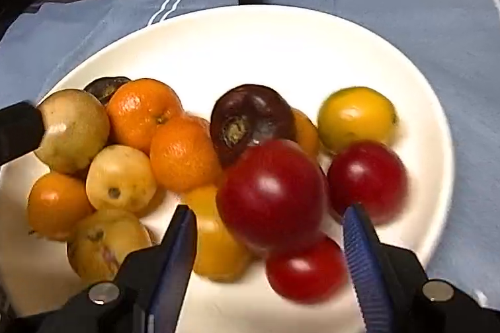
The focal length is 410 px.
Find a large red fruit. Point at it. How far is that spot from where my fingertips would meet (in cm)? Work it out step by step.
Where the fingertips would meet: pixel (274, 224), depth ≈ 12.9 cm
Large red fruit: pixel (270, 195), depth ≈ 13.5 cm
Ahead = object depth − fingertip depth = 13.5 − 12.9 = 0.6 cm
Right of the fingertips ≈ -0.1 cm
Down from the fingertips ≈ -0.9 cm
Straight-line distance = √(ahead² + right² + down²) = √(0.6² + (-0.1)² + (-0.9)²) = 1.1 cm
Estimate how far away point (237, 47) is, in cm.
28.5
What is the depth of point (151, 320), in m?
0.07
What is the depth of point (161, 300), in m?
0.08
